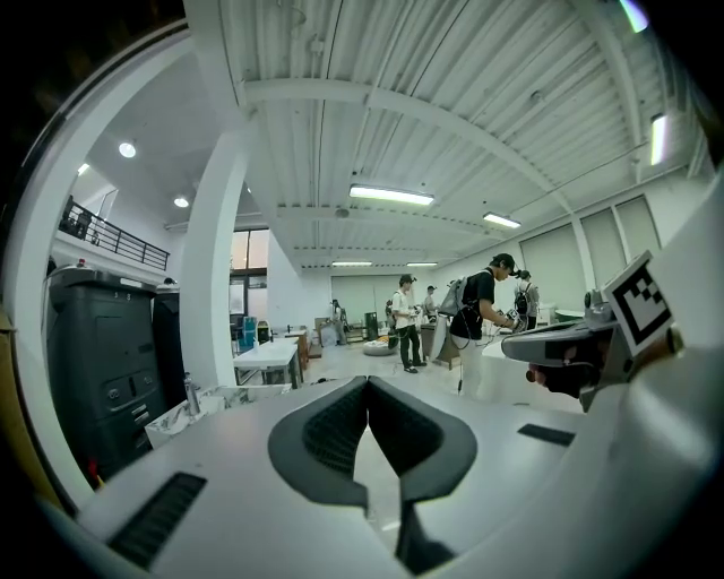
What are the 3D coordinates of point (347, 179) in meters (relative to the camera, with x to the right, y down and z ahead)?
(-0.220, -1.527, 2.070)

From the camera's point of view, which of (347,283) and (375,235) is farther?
(347,283)

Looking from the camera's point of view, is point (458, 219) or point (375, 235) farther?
point (375, 235)

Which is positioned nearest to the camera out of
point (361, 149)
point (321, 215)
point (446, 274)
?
point (361, 149)

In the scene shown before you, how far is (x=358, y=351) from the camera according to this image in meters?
4.635

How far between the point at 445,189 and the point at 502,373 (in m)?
2.627

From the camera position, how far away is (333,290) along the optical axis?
5705 millimetres

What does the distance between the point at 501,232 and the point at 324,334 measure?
19.992ft

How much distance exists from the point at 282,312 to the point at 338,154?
5.104 meters

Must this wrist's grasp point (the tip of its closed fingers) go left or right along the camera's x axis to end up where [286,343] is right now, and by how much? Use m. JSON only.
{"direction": "left", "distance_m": 1.026}

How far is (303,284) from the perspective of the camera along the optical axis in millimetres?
5672

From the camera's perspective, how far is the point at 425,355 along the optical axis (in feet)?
10.286

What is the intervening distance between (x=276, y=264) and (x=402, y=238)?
4282 millimetres

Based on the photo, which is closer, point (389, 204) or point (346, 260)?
point (389, 204)

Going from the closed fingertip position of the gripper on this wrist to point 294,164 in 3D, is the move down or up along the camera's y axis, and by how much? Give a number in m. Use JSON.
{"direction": "up", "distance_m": 1.594}

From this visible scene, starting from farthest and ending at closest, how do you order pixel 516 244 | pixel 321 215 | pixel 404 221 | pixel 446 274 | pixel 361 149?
1. pixel 446 274
2. pixel 516 244
3. pixel 404 221
4. pixel 321 215
5. pixel 361 149

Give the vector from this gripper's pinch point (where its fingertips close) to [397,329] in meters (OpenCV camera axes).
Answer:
(0.542, 0.570, 2.637)

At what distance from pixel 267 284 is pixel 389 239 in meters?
4.332

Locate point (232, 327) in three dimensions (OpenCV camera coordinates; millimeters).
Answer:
(-3011, 816, 3318)

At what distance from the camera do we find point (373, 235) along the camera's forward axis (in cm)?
395.6

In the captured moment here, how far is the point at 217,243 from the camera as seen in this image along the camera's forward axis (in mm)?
828

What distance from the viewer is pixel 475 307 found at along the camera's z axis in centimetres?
124.9

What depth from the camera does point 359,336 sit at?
5740mm

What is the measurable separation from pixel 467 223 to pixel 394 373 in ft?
11.714

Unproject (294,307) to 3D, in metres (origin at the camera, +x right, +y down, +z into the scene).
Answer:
(-2.354, 0.519, 5.559)

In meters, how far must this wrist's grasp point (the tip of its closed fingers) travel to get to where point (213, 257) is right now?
1.143

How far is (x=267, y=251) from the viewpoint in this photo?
5697 millimetres
